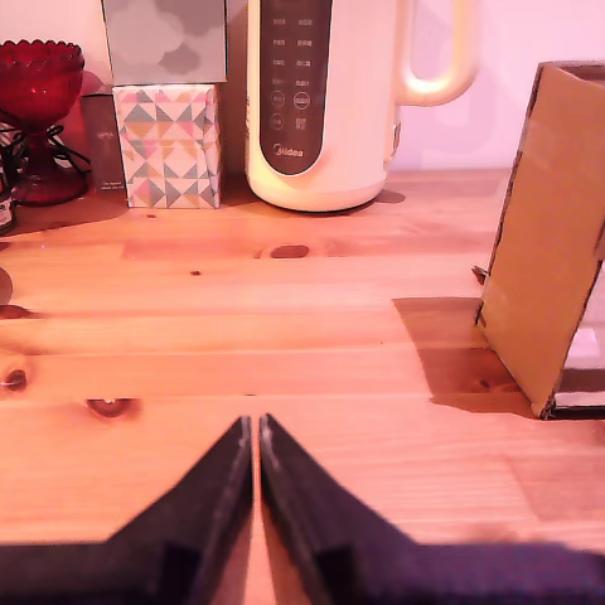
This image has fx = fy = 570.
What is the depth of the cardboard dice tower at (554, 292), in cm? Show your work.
Physical span ≈ 19.1 cm
Endpoints: (554, 63), (554, 416)
Apparent span = 416 − 63 = 353 px
Distance = focal length × physical span / apparent span = 570 × 19.1 / 353 = 30.8 cm
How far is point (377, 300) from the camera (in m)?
0.421
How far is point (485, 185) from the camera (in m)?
0.598
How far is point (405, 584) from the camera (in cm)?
5.4
